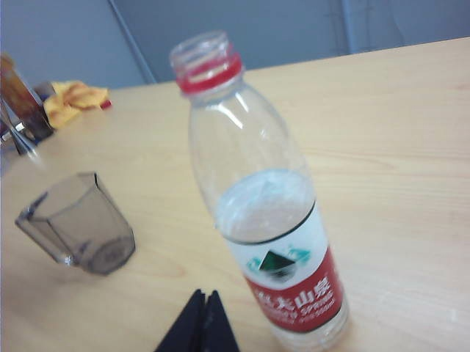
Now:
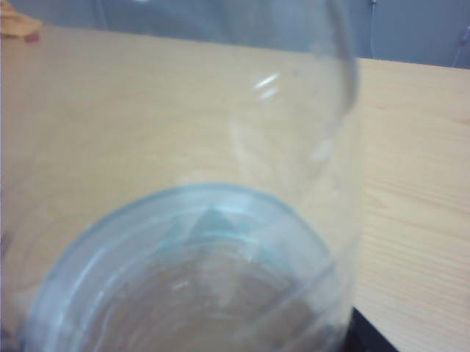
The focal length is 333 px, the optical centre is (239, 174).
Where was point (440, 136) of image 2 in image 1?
[440, 103]
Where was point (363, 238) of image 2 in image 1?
[380, 192]
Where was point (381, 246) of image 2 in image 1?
[393, 194]
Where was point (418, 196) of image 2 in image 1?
[421, 154]
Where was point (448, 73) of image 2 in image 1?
[450, 43]
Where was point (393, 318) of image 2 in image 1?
[402, 235]
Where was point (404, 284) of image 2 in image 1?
[409, 214]
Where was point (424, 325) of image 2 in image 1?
[423, 235]
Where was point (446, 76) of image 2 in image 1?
[448, 46]
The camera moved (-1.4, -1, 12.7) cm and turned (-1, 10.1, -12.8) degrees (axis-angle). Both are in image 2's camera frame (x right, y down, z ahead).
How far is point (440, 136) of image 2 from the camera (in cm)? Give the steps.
Same point in image 1: (440, 103)
Lens distortion: small
Corrected for the turn = (440, 103) rotated by (1, -10.1, 12.8) degrees = (378, 140)
Shift in x = 378 - 440 = -62 px
Pixels from centre = 378 - 239 = 139 px
Depth = (focal length * move right - pixels from centre * move ahead) / shift = (333 * (-1.4) - 139 * 12.7) / (-62) = (-466.2 - 1765.3) / (-62) = -2231.5 / (-62) = 36.0 cm
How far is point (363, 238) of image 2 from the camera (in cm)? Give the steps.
Same point in image 1: (380, 192)
Lens distortion: small
Corrected for the turn = (380, 192) rotated by (1, -10.1, 12.8) degrees = (309, 208)
Shift in x = 309 - 363 = -54 px
Pixels from centre = 309 - 239 = 70 px
Depth = (focal length * move right - pixels from centre * move ahead) / shift = (333 * (-1.4) - 70 * 12.7) / (-54) = (-466.2 - 889) / (-54) = -1355.2 / (-54) = 25.1 cm
